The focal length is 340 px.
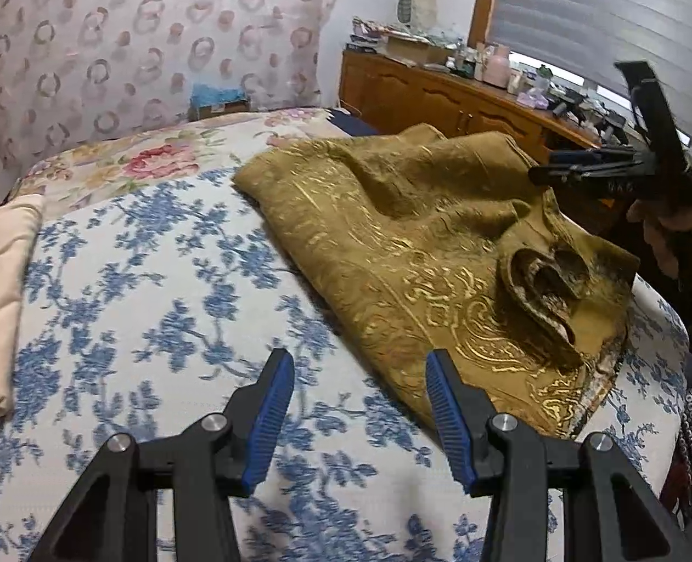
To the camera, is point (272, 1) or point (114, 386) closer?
point (114, 386)

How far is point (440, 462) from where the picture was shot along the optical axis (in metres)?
0.154

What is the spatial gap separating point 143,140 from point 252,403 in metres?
1.404

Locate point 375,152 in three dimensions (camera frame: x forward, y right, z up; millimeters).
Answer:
(314, 28, 126)

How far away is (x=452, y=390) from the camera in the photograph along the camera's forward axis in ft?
0.299

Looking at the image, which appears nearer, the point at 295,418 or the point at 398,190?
the point at 295,418

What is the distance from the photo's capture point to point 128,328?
18.9 centimetres

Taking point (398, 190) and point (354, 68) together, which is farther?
point (354, 68)

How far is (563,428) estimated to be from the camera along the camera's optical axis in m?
0.148

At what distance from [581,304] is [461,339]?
0.131m

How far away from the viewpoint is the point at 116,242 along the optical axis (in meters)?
0.248

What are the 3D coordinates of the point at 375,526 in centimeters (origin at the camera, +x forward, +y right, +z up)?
(12.8, 1.2, -11.5)

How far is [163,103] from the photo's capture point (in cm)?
158.2

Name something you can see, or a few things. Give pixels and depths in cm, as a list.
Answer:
- blue-and-white floral bedcover (145,323): 19.5 cm

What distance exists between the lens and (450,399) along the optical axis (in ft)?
0.289

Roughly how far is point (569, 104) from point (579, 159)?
4.145ft

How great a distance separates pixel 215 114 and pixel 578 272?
1895mm

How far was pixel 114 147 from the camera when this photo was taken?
40.56 inches
